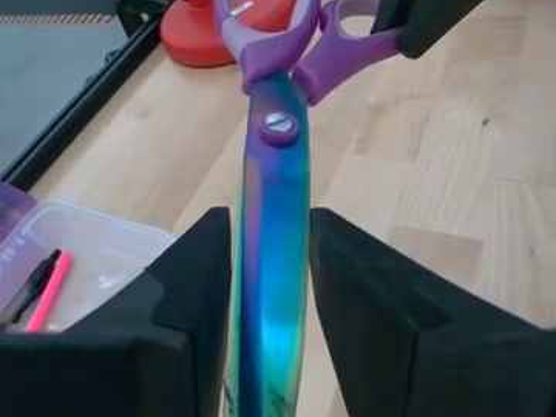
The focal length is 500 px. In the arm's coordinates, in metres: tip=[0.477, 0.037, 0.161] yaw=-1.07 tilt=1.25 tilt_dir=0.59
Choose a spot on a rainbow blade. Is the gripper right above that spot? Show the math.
Rainbow blade: pixel (272, 240)
Where the gripper would land: (272, 231)
Error right in the image: about 0.001 m
Error up in the image: about -0.009 m
Image right, in the arm's axes = (cos(yaw), sin(yaw)) = (cos(-1.07), sin(-1.07)) = (0.480, -0.877)
Image up, in the arm's axes = (-sin(yaw), cos(yaw)) = (0.877, 0.480)
Move = error right * image right + error up * image up = 0.001 * (0.480, -0.877) + (-0.009) * (0.877, 0.480) = (-0.007, -0.005) m
New position = tip + move = (0.477, 0.037) + (-0.007, -0.005) = (0.470, 0.032) m
Distance to move = sqrt((-0.007)^2 + (-0.005)^2) = 0.009 m
Lined up (within 0.02 m)? 0.009 < 0.02, so yes
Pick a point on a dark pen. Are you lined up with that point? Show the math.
Dark pen: pixel (31, 288)
Where the gripper would land: (272, 231)
Error right in the image: about -0.193 m
Error up in the image: about 0.126 m (measured in the arm's xy plane; from this camera angle, the point appears below the landing spot)
Image right, in the arm's axes = (cos(yaw), sin(yaw)) = (cos(-1.07), sin(-1.07)) = (0.480, -0.877)
Image up, in the arm's axes = (-sin(yaw), cos(yaw)) = (0.877, 0.480)
Move = error right * image right + error up * image up = -0.193 * (0.480, -0.877) + 0.126 * (0.877, 0.480) = (0.018, 0.230) m
New position = tip + move = (0.477, 0.037) + (0.018, 0.230) = (0.495, 0.267) m
Distance to move = sqrt(0.018^2 + 0.230^2) = 0.231 m
Lined up (within 0.02 m)? 0.231 >= 0.02, so no
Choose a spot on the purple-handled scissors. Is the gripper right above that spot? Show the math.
Purple-handled scissors: pixel (289, 76)
Where the gripper would land: (272, 231)
Error right in the image: about 0.010 m
Error up in the image: about 0.054 m
Image right, in the arm's axes = (cos(yaw), sin(yaw)) = (cos(-1.07), sin(-1.07)) = (0.480, -0.877)
Image up, in the arm's axes = (-sin(yaw), cos(yaw)) = (0.877, 0.480)
Move = error right * image right + error up * image up = 0.010 * (0.480, -0.877) + 0.054 * (0.877, 0.480) = (0.052, 0.017) m
New position = tip + move = (0.477, 0.037) + (0.052, 0.017) = (0.529, 0.054) m
Distance to move = sqrt(0.052^2 + 0.017^2) = 0.055 m
Lined up (within 0.02 m)? 0.055 >= 0.02, so no
